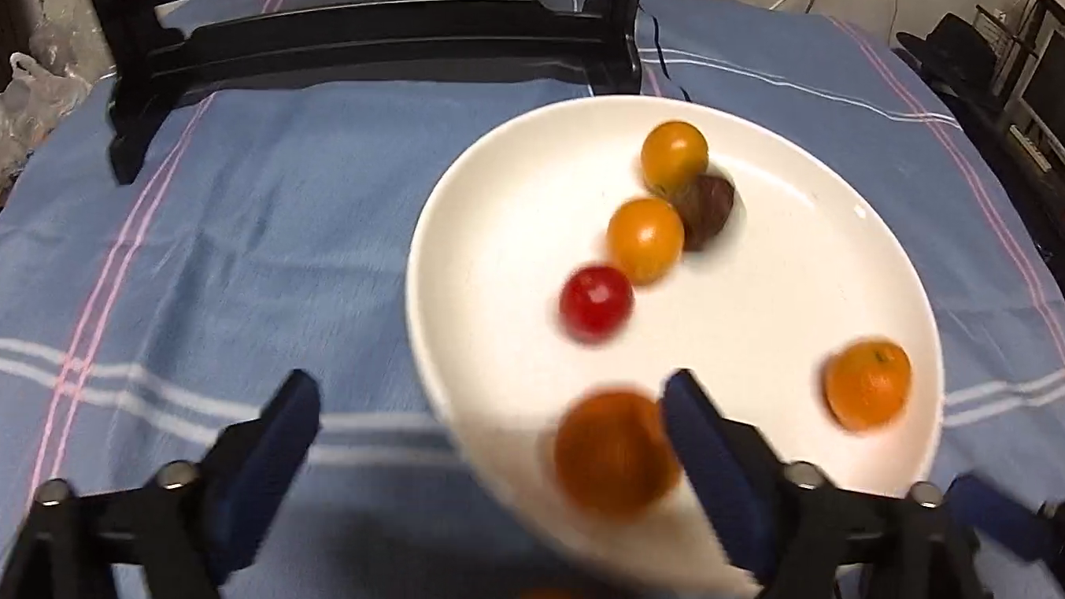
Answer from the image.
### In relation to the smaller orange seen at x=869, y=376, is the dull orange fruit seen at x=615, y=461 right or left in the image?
left

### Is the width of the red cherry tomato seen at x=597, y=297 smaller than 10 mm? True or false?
false

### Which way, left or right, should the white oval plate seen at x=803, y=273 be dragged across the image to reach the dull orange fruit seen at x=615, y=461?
left

